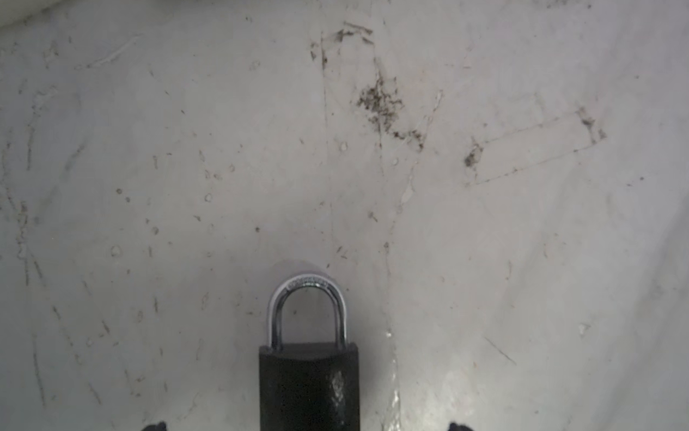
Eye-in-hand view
[request] Q: distance between the worktop seen at x=24, y=256 and the padlock seen at x=310, y=398? [centimeters]
[reply] 10.2 cm.
[request] Please determine whether the spot at x=483, y=46 is closer to the camera than the worktop seen at x=24, y=256.
[reply] No.
[request] Is it the case that the spot at x=444, y=80 is closer to the camera than the padlock seen at x=310, y=398?
[reply] No.
